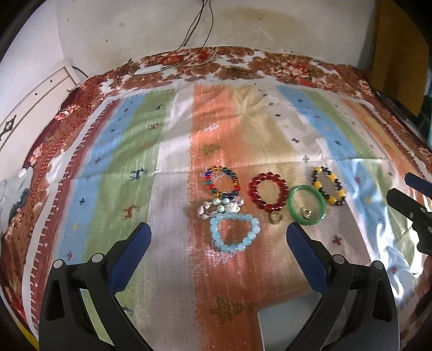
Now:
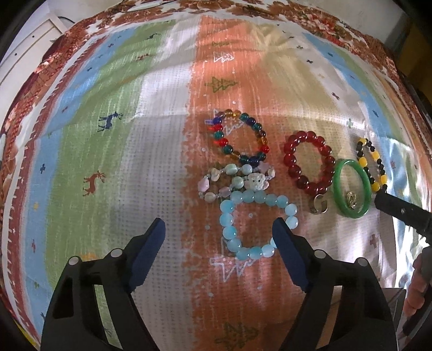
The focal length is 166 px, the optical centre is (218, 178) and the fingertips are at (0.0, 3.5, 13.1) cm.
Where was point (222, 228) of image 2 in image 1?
[211, 233]
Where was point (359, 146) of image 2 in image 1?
[314, 173]
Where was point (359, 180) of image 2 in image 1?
[314, 198]
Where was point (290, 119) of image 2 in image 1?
[256, 166]
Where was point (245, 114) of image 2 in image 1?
[225, 168]
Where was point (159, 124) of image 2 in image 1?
[172, 177]
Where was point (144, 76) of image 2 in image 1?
[159, 143]
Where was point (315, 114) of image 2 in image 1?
[275, 159]
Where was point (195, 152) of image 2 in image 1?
[195, 193]
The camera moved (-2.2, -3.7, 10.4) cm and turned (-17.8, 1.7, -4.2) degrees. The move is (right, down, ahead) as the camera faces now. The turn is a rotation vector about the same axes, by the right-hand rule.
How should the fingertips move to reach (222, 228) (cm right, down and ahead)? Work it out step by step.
In image 1: (211, 233)
Lens distortion: small
Without the rotation = (211, 233) rotated by (17.8, -1.7, 4.2) degrees = (205, 179)
Disparity in y = 179 - 228 = -49 px
Pixels from centre = 179 - 178 = 1 px
Depth = (focal length · move down - pixels from centre · move ahead) / disparity = (166 · (-3.7) - 1 · 10.4) / (-49) = (-614.2 - 10.4) / (-49) = -624.6 / (-49) = 12.7 cm
Right of the camera = (x - centre x) · depth / focal length = (222 - 218) · 12.7 / 166 = 0.3 cm
Down from the camera = (y - centre y) · depth / focal length = (228 - 178) · 12.7 / 166 = 3.8 cm
Offset = (right, down, depth) - fingertips = (0.3, 3.8, 12.7) - (0.0, 3.5, 13.1) = (0.3, 0.3, -0.4) cm
Between the fingers? yes
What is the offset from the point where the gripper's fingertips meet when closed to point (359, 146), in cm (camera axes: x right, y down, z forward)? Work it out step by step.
In image 1: (314, 173)
Lens distortion: too large to triangulate
Depth ≈ 17.2 cm
Right of the camera ≈ 20.3 cm
Down from the camera ≈ -4.6 cm
Offset = (right, down, depth) - fingertips = (20.3, -4.6, 17.2) - (0.0, 3.5, 13.1) = (20.3, -8.1, 4.1) cm
Between the fingers? no
